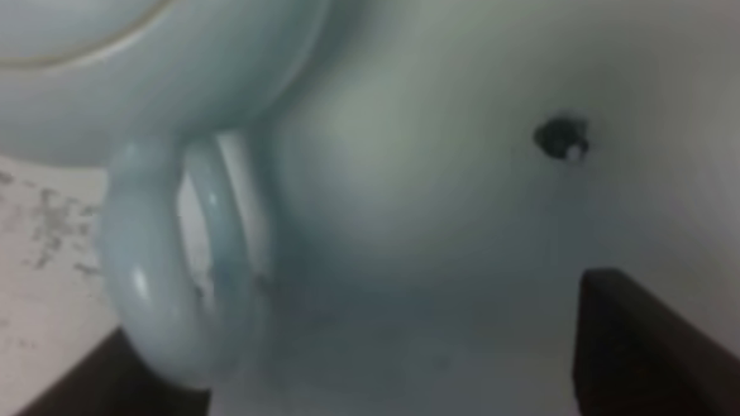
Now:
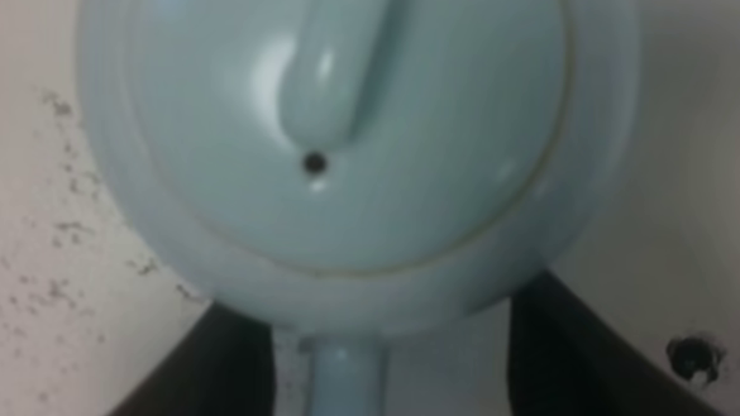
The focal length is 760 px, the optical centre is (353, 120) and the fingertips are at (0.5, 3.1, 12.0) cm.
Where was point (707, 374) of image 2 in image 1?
[579, 147]
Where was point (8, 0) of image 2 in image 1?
out of view
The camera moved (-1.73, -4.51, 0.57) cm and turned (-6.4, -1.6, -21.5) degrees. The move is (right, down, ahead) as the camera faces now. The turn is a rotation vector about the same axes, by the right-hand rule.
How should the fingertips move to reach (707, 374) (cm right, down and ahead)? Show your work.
Same point in image 1: (579, 147)
Lens distortion: small
Without the rotation = (579, 147) rotated by (6.4, 1.6, 21.5) degrees = (591, 149)
Disparity in y = 149 - 374 = -225 px
Pixels from centre = 149 - 120 = 29 px
Depth = (focal length * move down - pixels from centre * move ahead) / disparity = (760 * (-4.51) - 29 * 0.57) / (-225) = (-3427.6 - 16.53) / (-225) = -3444.13 / (-225) = 15.3 cm
Right of the camera = (x - centre x) * depth / focal length = (707 - 353) * 15.3 / 760 = 7.1 cm
Down from the camera = (y - centre y) * depth / focal length = (374 - 120) * 15.3 / 760 = 5.1 cm
Offset = (right, down, depth) - fingertips = (7.1, 5.1, 15.3) - (0.5, 3.1, 12.0) = (6.6, 2.0, 3.3) cm
Would the fingertips close on that exact spot? no
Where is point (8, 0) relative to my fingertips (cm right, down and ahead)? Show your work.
Same point in image 1: out of view, so can't triangulate
Depth ~ 15.5 cm
Right of the camera = (x - centre x) * depth / focal length = (8 - 353) * 15.5 / 760 = -7.0 cm
Down from the camera = (y - centre y) * depth / focal length = (0 - 120) * 15.5 / 760 = -2.4 cm
Offset = (right, down, depth) - fingertips = (-7.0, -2.4, 15.5) - (0.5, 3.1, 12.0) = (-7.5, -5.5, 3.5) cm
Would the fingertips close on that exact spot? no
